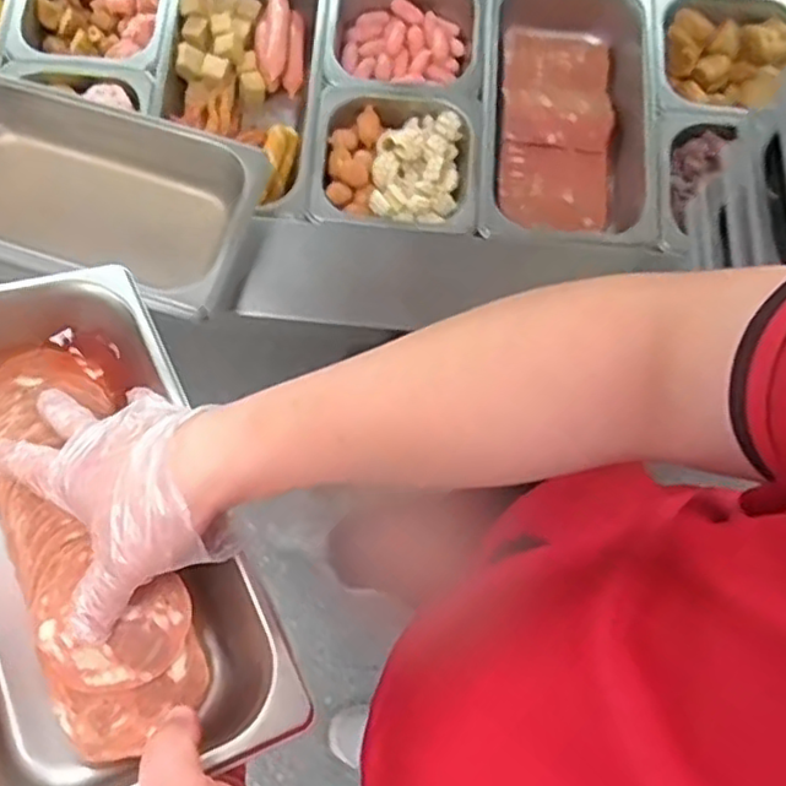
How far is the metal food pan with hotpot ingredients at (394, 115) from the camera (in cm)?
83.7
